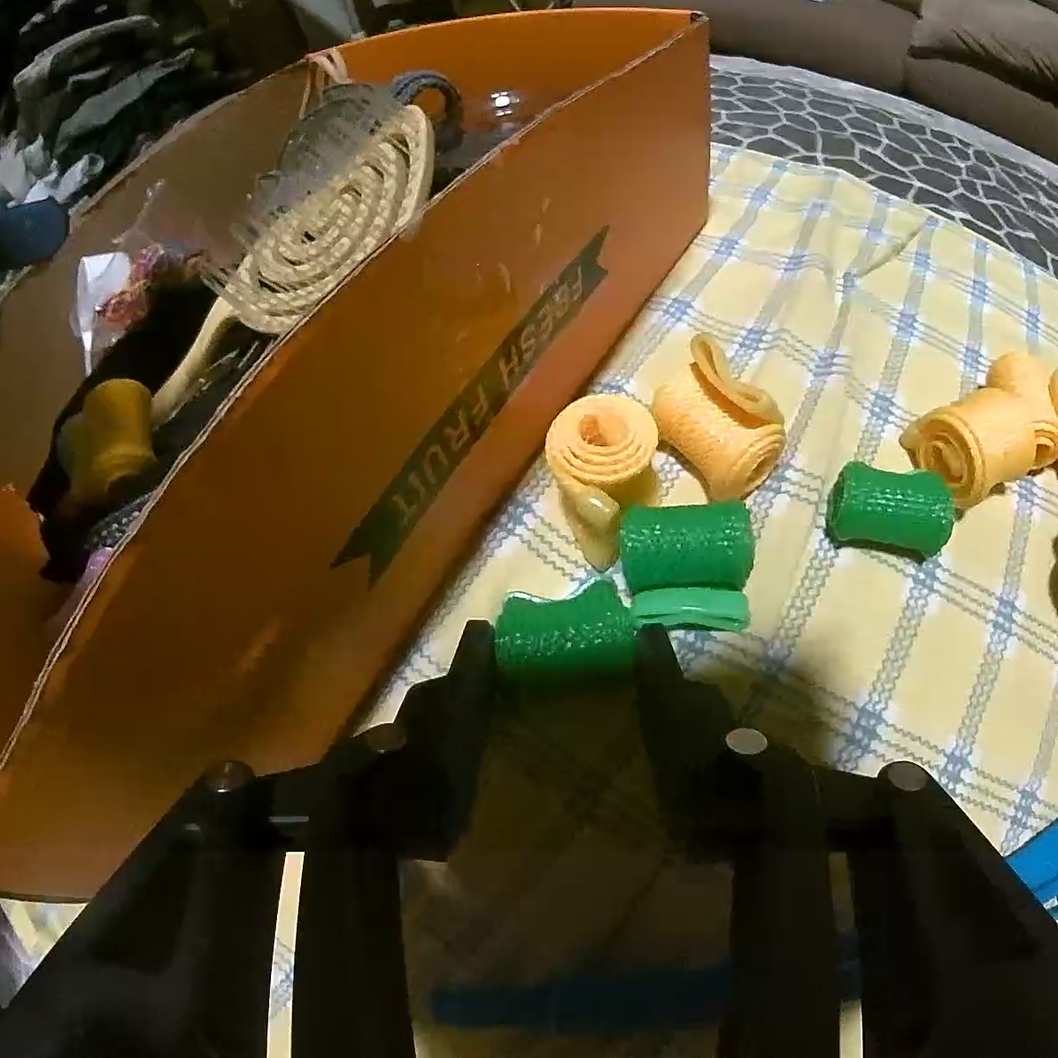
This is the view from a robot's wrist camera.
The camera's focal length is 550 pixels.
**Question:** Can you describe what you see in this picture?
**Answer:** A black two-fingered gripper is around a green roll on a yellow and blue checkered cloth, with more green and yellow-orange rolls nearby and an orange box holding a brush and other items on the left.

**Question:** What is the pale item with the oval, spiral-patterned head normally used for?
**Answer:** Brushing hair.

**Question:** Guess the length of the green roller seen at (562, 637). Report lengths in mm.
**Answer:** 30 millimetres.

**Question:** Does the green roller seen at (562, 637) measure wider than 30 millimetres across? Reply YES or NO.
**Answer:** NO.

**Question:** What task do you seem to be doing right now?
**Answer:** I seem to be picking up a rolled green item from the cloth.

